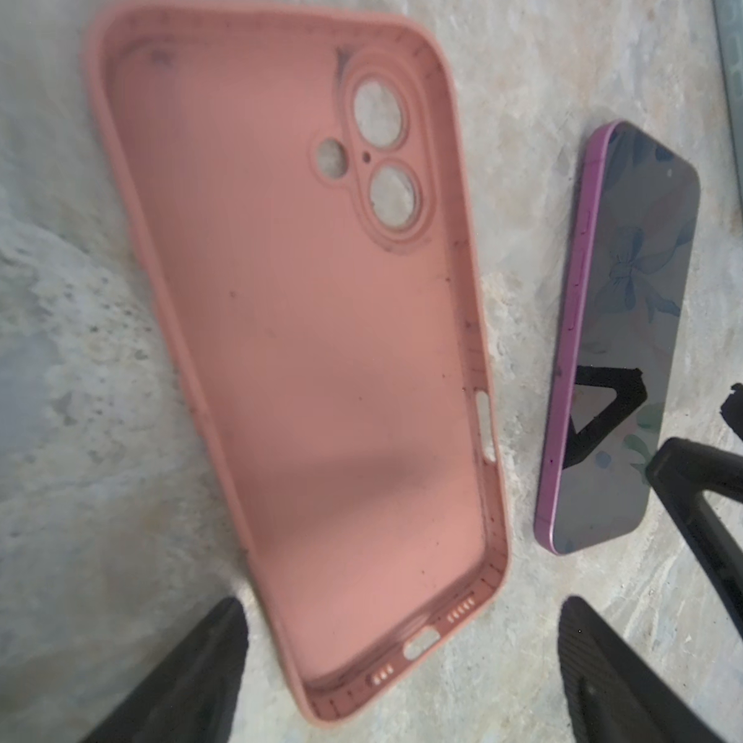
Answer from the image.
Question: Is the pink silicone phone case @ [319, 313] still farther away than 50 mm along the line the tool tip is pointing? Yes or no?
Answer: no

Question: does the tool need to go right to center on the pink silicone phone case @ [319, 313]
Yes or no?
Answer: no

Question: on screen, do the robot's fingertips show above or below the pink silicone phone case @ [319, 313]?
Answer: below

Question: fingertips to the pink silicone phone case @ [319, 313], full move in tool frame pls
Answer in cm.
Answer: left: 2 cm, then up: 6 cm, then forward: 4 cm

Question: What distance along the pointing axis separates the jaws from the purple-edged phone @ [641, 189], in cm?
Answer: 10 cm

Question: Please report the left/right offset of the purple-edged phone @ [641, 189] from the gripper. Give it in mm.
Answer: right: 90 mm

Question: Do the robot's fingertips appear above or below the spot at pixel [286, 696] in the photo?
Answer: above

